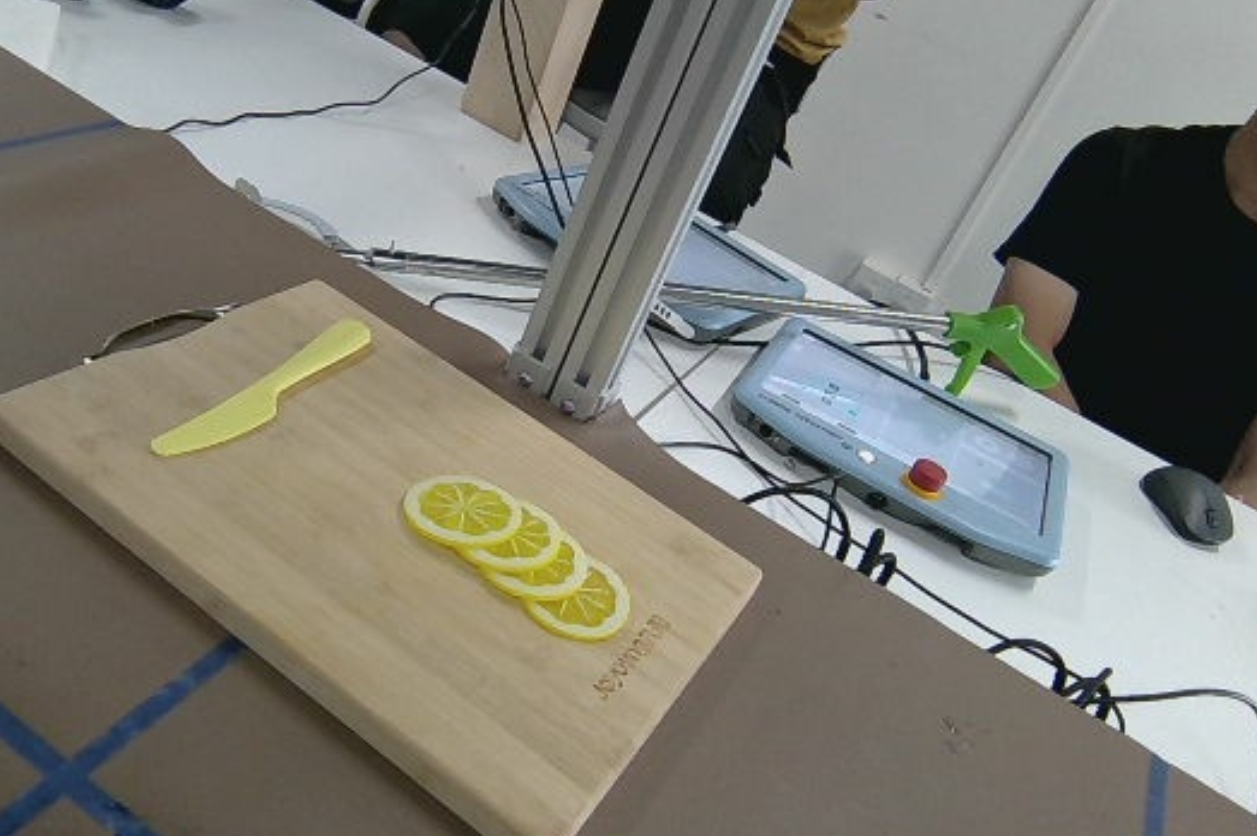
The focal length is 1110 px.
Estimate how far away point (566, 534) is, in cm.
56.4
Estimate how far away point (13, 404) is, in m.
0.520
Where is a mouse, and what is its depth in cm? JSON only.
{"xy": [1188, 498], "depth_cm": 109.6}
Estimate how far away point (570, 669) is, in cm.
50.1
